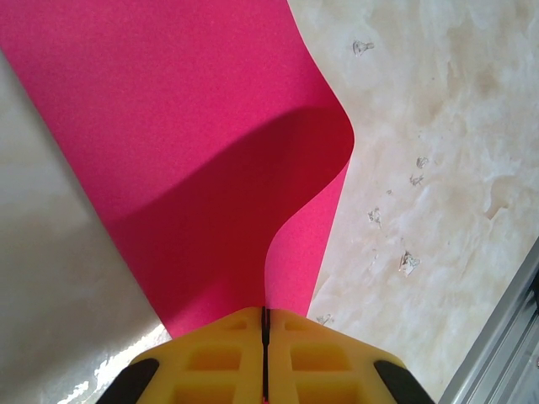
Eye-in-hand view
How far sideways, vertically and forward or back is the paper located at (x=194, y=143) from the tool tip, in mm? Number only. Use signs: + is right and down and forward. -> [-24, -42, 39]
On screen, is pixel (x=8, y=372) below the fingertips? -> yes
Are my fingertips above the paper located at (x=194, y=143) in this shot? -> no
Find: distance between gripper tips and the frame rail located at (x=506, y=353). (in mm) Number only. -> 274
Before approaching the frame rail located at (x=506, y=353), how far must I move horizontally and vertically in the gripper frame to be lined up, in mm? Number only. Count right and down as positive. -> [195, 152]
